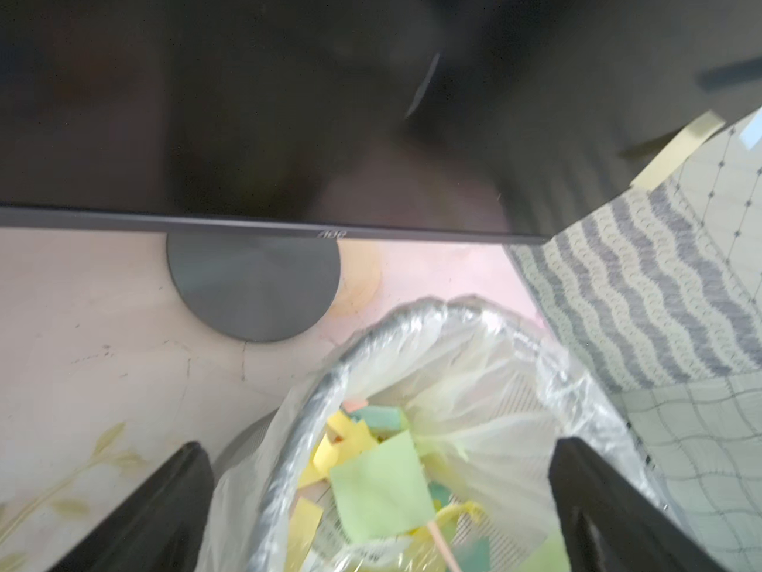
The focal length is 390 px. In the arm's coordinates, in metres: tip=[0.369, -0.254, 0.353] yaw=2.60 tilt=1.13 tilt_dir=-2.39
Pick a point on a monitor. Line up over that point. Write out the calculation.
Monitor: pixel (72, 79)
Where the gripper would land: (294, 480)
Error right in the picture ≈ -0.106 m
Error up in the picture ≈ 0.115 m
Picture right, in the arm's axes = (cos(yaw), sin(yaw)) = (cos(2.60), sin(2.60)) = (-0.857, 0.516)
Picture up, in the arm's axes = (-sin(yaw), cos(yaw)) = (-0.516, -0.857)
Move = error right × picture right + error up × picture up = -0.106 × (-0.857, 0.516) + 0.115 × (-0.516, -0.857) = (0.032, -0.153) m
Target = tip + move = (0.369, -0.254) + (0.032, -0.153) = (0.401, -0.407) m
Distance to move = √(0.032² + (-0.153)²) = 0.156 m
Lined up to begin with (within 0.02 m)? 0.156 ≥ 0.02, so no
